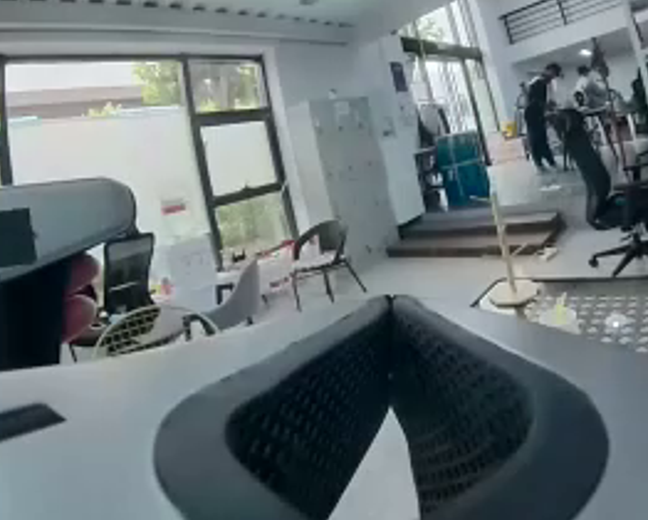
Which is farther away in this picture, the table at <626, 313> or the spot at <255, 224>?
The spot at <255, 224>
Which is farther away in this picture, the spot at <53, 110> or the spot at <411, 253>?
The spot at <411, 253>
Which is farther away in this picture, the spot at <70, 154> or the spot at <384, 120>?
The spot at <384, 120>
